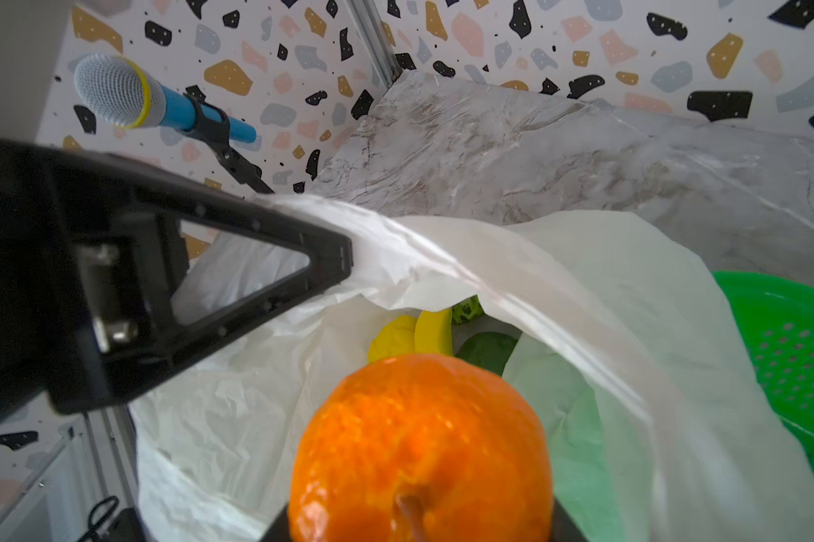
<question>My camera shows the orange; should I move up or down in this frame to point straight at it?</question>
<answer>up</answer>
<question>My camera shows the blue toy microphone; should I move up or down in this frame to point straight at it?</question>
<answer>up</answer>
<question>How much reach is still needed along the approach axis to get level with the blue toy microphone? Measure in centimetres. Leave out the unit.</question>
<answer>24.2</answer>
<question>Which side of the fingers is the blue toy microphone on, and how far over? Measure in centimetres. Leave out the unit. Positive means right.</question>
<answer>-23.3</answer>
<question>left/right distance from the fingertips to the orange
Measure in centimetres. Leave out the unit. Count right as positive.</question>
<answer>0.1</answer>
